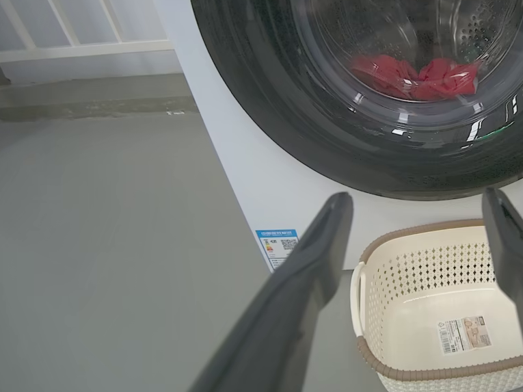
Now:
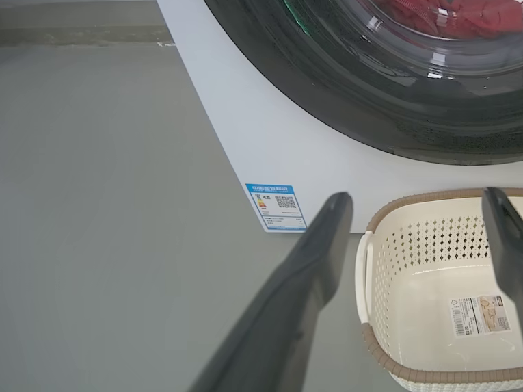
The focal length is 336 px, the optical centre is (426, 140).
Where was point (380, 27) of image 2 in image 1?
[363, 99]
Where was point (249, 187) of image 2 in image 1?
[258, 233]
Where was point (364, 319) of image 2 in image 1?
[358, 333]
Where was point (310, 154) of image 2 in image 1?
[310, 201]
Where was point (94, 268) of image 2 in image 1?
[118, 317]
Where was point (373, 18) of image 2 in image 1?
[357, 94]
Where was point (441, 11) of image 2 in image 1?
[408, 82]
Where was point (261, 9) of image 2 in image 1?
[273, 92]
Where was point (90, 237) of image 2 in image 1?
[114, 290]
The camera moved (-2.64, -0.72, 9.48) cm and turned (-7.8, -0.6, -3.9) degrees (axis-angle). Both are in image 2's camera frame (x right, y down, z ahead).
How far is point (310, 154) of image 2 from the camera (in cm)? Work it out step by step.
Match in image 1: (310, 201)
Lens distortion: small
Without the rotation = (310, 201) rotated by (7.8, 0.6, 3.9) degrees = (313, 147)
Disparity in y = 147 - 154 = -7 px, too small to triangulate
Depth by eye ≈ 42.1 cm
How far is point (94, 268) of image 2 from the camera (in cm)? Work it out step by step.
Match in image 1: (118, 317)
Lens distortion: too large to triangulate
Depth by eye ≈ 48.0 cm
